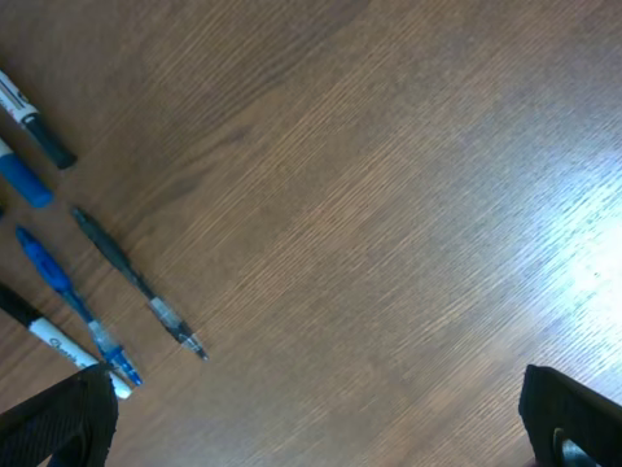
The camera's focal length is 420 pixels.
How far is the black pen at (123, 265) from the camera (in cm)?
30.2
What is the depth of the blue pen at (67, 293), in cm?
30.5
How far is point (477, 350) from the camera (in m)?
0.291
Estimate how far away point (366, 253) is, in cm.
28.8
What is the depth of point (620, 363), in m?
0.284
